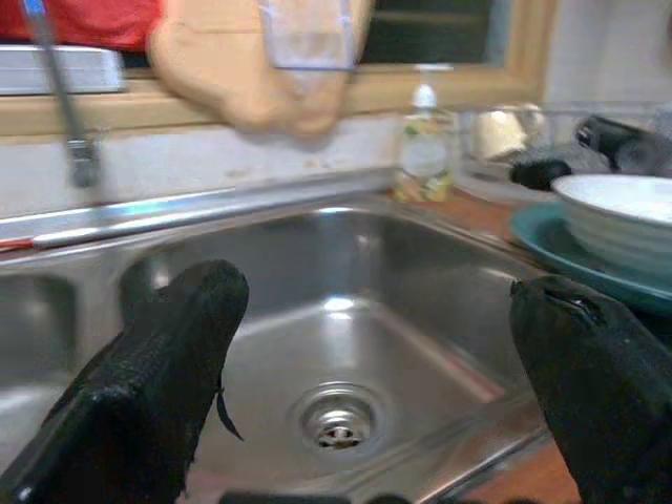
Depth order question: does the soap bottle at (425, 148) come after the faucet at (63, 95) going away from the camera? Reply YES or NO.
YES

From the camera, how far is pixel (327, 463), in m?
around 0.399m

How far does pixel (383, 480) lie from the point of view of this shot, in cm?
around 19.1cm

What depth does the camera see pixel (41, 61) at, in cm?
around 46.8cm

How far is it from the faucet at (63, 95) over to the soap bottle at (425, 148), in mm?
around 417mm

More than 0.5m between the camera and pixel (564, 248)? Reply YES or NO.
NO

